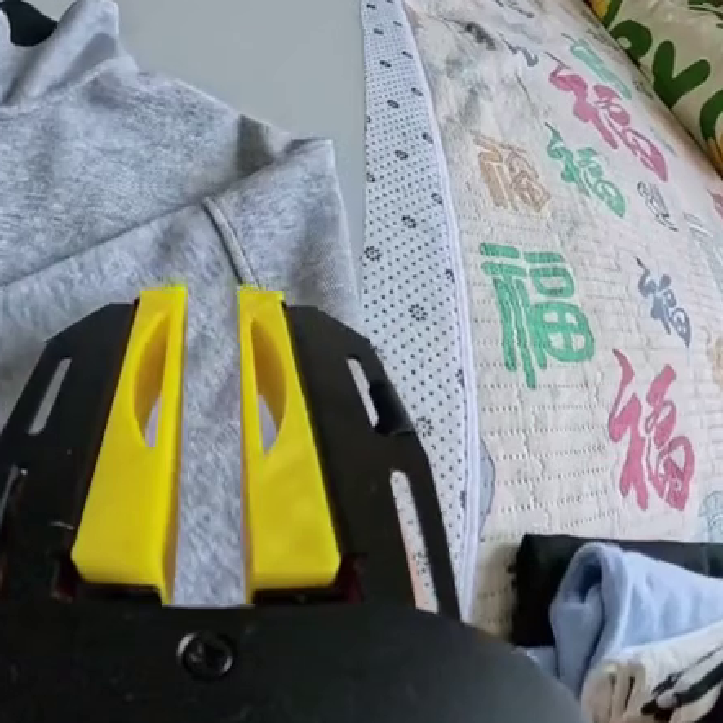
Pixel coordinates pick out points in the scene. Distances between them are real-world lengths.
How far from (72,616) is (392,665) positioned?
0.130 ft

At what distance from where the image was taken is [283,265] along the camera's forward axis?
0.561 ft

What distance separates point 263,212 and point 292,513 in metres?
0.136

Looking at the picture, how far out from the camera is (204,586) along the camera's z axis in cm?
12.8

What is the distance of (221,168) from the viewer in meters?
0.183

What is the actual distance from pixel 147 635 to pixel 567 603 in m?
0.141

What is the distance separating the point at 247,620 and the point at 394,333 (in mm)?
126

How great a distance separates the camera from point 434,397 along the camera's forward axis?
0.533 feet

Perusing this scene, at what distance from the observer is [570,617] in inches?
5.47

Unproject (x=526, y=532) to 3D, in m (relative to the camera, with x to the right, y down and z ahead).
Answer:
(0.057, 0.056, 0.150)

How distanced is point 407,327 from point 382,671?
0.129m

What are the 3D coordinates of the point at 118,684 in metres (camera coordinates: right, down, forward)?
(-0.024, 0.039, 0.041)

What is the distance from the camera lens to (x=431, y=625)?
2.25 inches

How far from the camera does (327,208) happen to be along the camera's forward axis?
181 millimetres

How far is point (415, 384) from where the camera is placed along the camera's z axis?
16.3 cm

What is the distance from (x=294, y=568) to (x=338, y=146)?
0.184 metres

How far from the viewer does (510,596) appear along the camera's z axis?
145mm

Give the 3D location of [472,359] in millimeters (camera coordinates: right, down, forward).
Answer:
(40, 0, 169)
